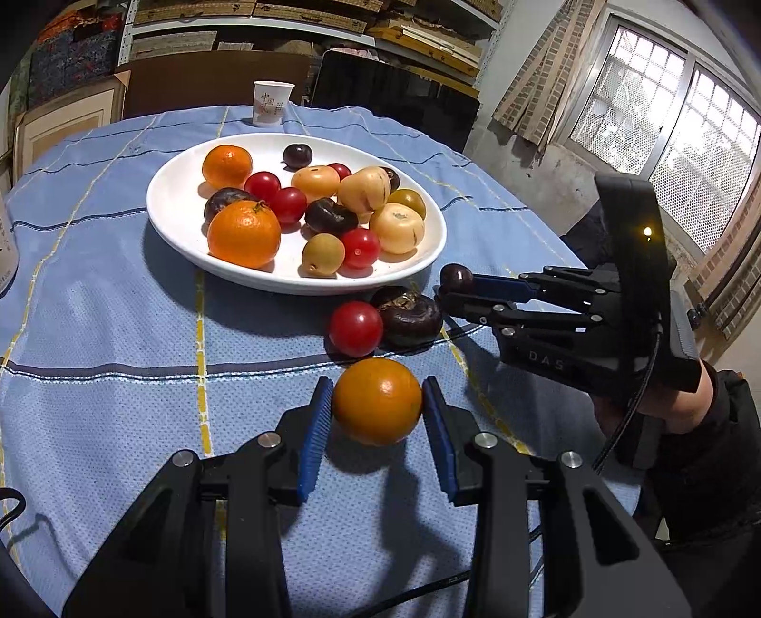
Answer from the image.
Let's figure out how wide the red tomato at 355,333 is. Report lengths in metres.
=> 0.029 metres
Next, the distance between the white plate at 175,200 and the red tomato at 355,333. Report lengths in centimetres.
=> 18.4 centimetres
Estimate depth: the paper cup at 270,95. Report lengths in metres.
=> 0.364 metres
